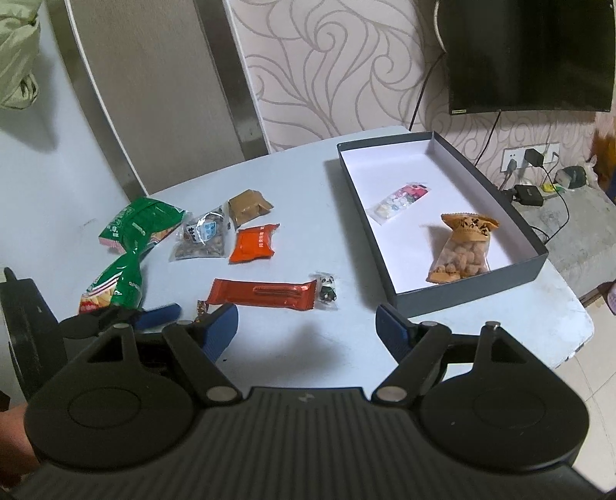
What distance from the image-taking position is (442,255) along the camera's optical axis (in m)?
0.279

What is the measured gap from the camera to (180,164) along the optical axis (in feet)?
2.060

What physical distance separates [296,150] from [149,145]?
353 millimetres

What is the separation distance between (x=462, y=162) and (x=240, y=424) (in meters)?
0.423

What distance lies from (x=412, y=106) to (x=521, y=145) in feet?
1.564

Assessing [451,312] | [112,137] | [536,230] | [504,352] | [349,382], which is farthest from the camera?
[536,230]

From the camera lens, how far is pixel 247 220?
40.5 cm

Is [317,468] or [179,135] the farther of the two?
[179,135]

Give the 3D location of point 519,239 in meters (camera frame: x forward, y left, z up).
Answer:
(0.260, -0.237, 0.001)

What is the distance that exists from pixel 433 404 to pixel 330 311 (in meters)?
0.230

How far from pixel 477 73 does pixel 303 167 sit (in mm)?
506

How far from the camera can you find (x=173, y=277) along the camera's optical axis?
0.358 m

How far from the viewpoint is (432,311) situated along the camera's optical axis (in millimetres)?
249

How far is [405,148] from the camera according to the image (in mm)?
452

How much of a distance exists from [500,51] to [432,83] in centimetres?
22.1

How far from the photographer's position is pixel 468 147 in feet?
2.472

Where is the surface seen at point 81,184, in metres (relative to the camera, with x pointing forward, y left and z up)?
(0.635, 0.656, 0.164)

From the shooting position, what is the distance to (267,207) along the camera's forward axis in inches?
15.86

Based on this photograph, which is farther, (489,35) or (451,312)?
(489,35)

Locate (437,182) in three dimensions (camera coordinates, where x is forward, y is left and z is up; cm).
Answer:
(39.2, -19.3, 8.6)

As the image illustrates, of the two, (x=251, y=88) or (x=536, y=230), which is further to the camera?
(x=536, y=230)

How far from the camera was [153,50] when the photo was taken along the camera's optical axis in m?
0.438

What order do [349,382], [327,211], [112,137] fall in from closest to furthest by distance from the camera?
[349,382]
[327,211]
[112,137]
